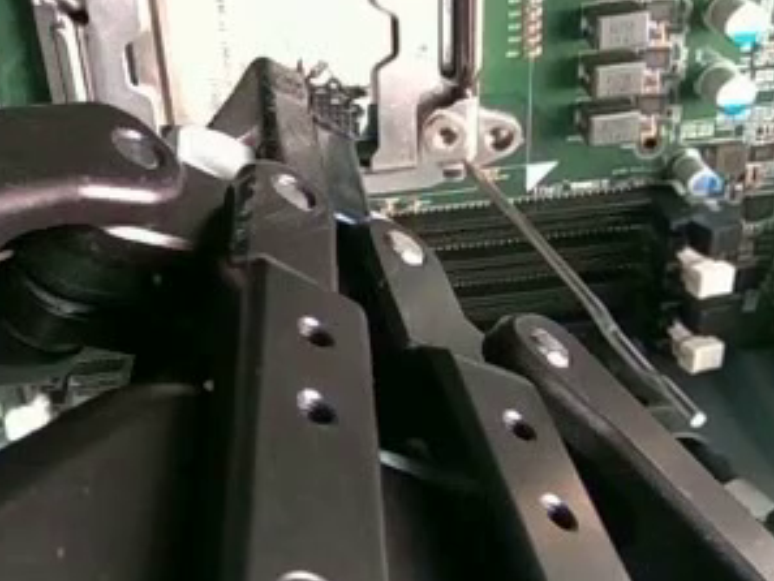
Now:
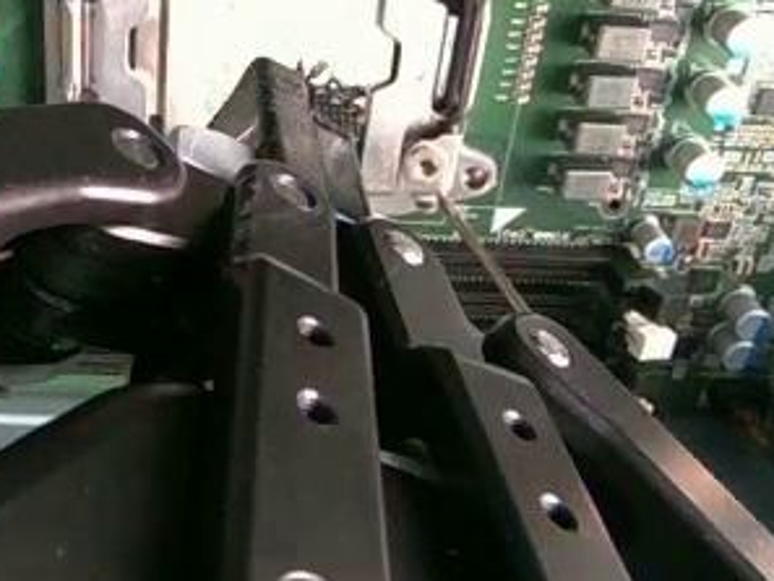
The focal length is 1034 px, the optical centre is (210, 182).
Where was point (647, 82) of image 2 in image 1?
[660, 13]
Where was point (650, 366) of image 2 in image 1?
[712, 302]
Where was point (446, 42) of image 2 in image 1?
[444, 8]
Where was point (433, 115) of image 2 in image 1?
[445, 83]
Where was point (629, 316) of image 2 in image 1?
[682, 254]
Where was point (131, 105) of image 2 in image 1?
[135, 112]
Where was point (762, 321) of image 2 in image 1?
out of view
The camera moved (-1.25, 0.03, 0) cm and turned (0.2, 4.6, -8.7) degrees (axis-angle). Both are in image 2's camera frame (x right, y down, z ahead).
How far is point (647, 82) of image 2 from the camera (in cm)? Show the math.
Match in image 1: (660, 13)
Lens distortion: small
Without the rotation = (660, 13) rotated by (-0.2, -4.6, 8.7) degrees = (584, 84)
Parallax in x = 584 - 647 = -63 px
Pixels from centre = 584 - 210 = 374 px
Depth = (focal length · move right - pixels from centre · move ahead) / parallax = (1034 · (-1.25) - 374 · 0) / (-63) = (-1292.5 - 0) / (-63) = -1292.5 / (-63) = 20.5 cm
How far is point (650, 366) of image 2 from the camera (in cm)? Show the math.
Match in image 1: (712, 302)
Lens distortion: small
Without the rotation = (712, 302) rotated by (-0.2, -4.6, 8.7) degrees = (591, 367)
Parallax in x = 591 - 650 = -59 px
Pixels from centre = 591 - 210 = 381 px
Depth = (focal length · move right - pixels from centre · move ahead) / parallax = (1034 · (-1.25) - 381 · 0) / (-59) = (-1292.5 - 0) / (-59) = -1292.5 / (-59) = 21.9 cm
